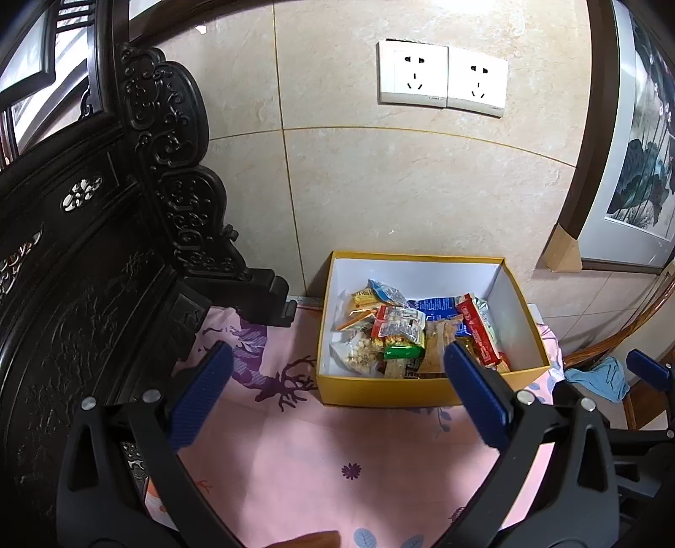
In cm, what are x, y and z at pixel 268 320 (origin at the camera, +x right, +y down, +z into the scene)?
(-12.5, 9.6, 45.6)

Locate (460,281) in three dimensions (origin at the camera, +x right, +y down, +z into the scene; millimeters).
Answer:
(234, 25, 454)

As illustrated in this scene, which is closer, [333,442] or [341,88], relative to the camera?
[341,88]

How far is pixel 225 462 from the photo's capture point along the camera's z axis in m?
0.274

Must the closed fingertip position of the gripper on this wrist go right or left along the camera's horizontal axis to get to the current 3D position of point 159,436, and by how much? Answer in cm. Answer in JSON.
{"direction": "left", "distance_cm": 4.9}

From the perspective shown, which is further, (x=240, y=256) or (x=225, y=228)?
(x=240, y=256)

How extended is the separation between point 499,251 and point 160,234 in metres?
0.578

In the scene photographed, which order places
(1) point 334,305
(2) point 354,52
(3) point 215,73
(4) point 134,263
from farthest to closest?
(1) point 334,305
(4) point 134,263
(3) point 215,73
(2) point 354,52

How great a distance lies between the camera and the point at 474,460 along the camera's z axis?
0.262 m

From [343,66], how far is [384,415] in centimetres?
47.8

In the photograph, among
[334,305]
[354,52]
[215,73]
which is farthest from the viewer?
[334,305]

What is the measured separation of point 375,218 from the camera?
0.395 metres

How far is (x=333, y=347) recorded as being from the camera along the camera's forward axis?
0.390 meters

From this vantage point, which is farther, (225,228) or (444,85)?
(225,228)

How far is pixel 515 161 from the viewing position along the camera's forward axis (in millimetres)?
293

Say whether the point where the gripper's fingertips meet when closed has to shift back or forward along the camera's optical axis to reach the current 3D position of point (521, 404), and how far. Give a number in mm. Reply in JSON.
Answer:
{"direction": "back", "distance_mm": 73}

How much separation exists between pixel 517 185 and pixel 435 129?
0.162 metres

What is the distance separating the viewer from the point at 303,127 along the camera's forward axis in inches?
12.12

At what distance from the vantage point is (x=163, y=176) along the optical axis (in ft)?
0.910

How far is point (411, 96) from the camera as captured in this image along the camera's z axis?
259 millimetres

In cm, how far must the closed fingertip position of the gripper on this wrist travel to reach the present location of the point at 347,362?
27.5

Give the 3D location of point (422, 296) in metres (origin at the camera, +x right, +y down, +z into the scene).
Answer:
(0.170, 0.057, 0.491)

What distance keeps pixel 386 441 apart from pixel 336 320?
0.214m

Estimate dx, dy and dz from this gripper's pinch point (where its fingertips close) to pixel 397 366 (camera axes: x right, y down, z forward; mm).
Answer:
(90, 111, 228)

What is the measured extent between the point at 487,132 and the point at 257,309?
458 mm

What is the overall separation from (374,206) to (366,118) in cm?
13.5

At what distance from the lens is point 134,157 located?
25.2 centimetres
